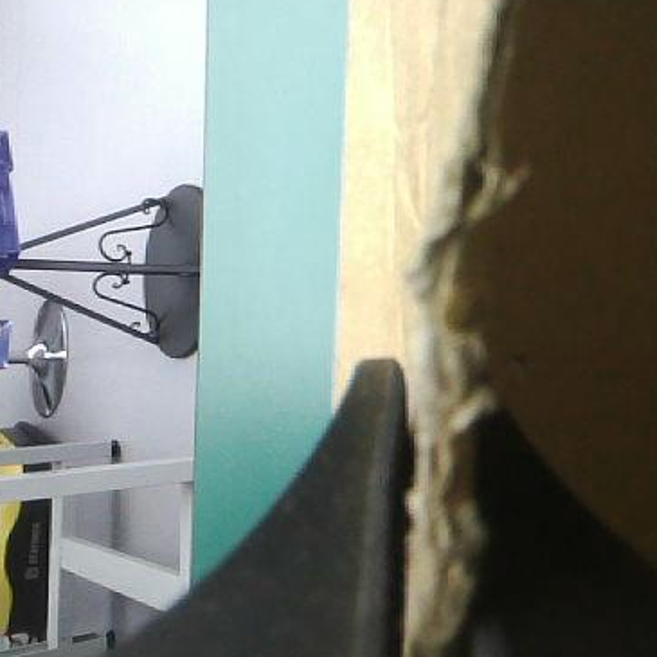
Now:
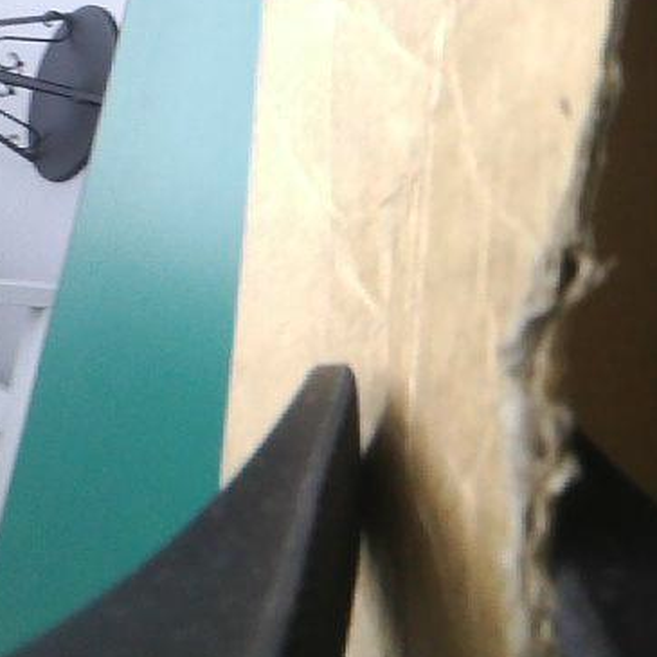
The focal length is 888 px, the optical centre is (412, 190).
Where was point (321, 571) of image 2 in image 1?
on the gripper
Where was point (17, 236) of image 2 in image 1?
[156, 417]
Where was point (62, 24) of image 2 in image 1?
[158, 209]
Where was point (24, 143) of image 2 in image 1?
[146, 328]
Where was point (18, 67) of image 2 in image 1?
[127, 257]
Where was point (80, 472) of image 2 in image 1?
hidden
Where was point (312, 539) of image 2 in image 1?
on the gripper
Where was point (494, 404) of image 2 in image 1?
moved
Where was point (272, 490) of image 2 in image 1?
on the gripper
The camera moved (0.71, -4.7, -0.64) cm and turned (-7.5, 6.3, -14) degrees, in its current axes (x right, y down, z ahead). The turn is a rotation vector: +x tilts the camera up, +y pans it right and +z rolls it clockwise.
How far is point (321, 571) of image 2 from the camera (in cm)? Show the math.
Same point in image 1: it moves with the camera, so can't triangulate
Estimated depth ~ 7.9 cm
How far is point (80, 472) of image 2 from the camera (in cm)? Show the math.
Same point in image 1: hidden, so can't triangulate
Estimated depth ~ 50.9 cm
